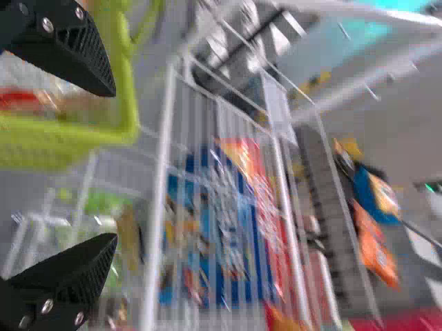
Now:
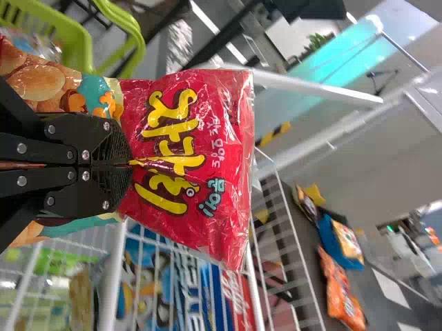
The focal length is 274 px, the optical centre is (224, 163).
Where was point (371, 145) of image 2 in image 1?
[421, 94]
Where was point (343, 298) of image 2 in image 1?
[376, 250]
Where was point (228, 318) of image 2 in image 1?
[265, 256]
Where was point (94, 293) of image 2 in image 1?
[138, 228]
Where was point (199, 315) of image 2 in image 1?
[238, 252]
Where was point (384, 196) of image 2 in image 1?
[430, 150]
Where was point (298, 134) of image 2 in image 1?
[338, 83]
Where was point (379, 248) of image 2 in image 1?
[415, 207]
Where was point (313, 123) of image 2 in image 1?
[356, 71]
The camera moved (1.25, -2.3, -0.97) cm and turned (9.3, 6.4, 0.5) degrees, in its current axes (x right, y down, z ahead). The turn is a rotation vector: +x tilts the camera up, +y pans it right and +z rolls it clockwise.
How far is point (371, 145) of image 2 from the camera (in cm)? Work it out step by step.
In image 1: (421, 94)
Lens distortion: small
Corrected for the turn = (421, 94) rotated by (-9.3, -6.4, -0.5) degrees = (373, 141)
Disparity in y = 141 - 145 = -4 px, too small to triangulate
Estimated depth ≈ 151.0 cm
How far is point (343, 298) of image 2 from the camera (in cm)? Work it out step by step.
In image 1: (376, 250)
Lens distortion: small
Corrected for the turn = (376, 250) rotated by (-9.3, -6.4, -0.5) degrees = (347, 294)
Disparity in x = 347 - 343 = 4 px, too small to triangulate
Estimated depth ≈ 106.6 cm
